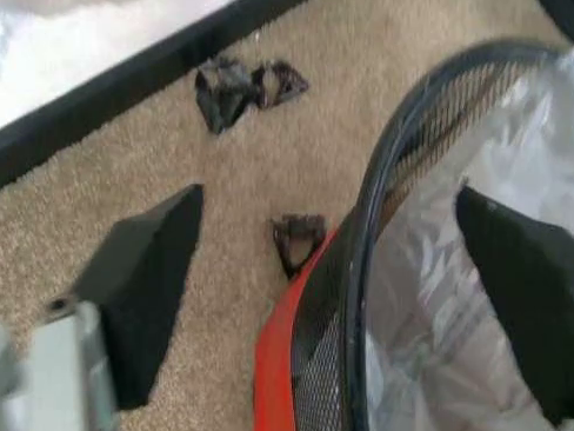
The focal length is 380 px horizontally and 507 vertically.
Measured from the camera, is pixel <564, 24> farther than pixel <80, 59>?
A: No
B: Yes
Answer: B
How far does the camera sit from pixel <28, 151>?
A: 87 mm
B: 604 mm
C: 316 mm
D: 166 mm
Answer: C
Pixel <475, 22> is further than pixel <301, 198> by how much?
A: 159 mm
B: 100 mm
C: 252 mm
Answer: A
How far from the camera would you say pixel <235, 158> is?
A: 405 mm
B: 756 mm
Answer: A
